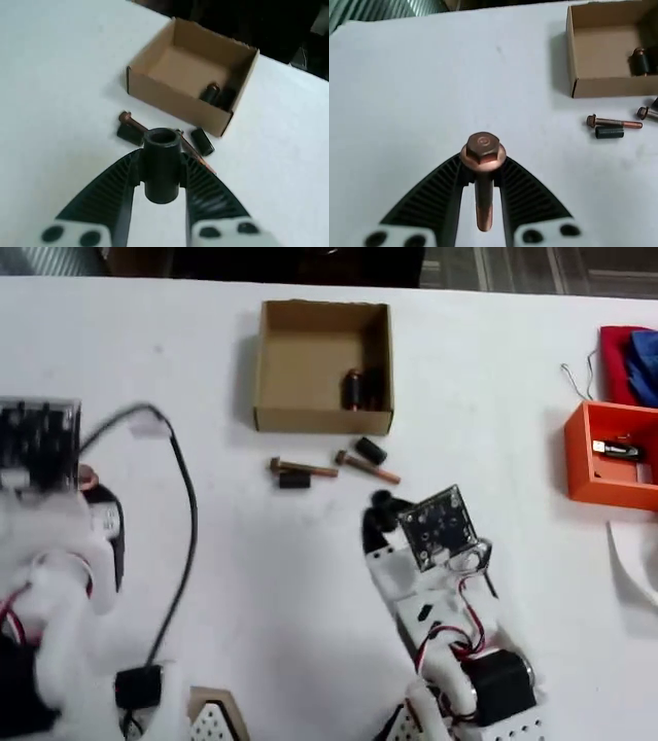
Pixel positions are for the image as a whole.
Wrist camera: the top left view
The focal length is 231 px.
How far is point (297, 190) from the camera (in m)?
0.286
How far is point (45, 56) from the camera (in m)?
0.371
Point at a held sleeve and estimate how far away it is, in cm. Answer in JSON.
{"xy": [160, 163], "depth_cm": 12.2}
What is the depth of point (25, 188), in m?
0.247
